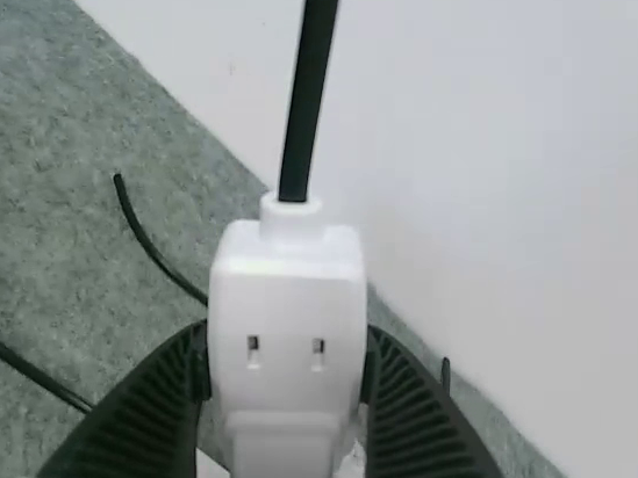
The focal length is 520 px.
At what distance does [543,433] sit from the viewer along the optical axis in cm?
31.3

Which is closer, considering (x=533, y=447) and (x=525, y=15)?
(x=525, y=15)

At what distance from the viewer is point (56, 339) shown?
19.5 centimetres

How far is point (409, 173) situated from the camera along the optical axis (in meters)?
0.273

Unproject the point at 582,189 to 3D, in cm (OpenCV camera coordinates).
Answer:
(12.1, -2.3, 24.2)

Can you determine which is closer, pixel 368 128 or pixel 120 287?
pixel 120 287

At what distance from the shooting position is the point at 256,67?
0.925 ft

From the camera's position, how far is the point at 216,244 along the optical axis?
0.265 metres

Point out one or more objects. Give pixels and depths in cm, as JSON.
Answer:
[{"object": "white plug", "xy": [285, 288], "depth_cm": 10.6}]

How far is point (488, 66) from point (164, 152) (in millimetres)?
166

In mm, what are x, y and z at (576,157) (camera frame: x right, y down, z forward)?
(115, -37, 237)

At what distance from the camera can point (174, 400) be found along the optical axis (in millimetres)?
92

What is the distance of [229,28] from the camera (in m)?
0.277

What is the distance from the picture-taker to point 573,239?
0.253 metres

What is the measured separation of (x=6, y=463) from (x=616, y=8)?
10.78 inches

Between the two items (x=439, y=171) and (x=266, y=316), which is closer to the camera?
(x=266, y=316)

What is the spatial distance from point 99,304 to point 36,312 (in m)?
0.023

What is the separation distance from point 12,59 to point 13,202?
8.3cm
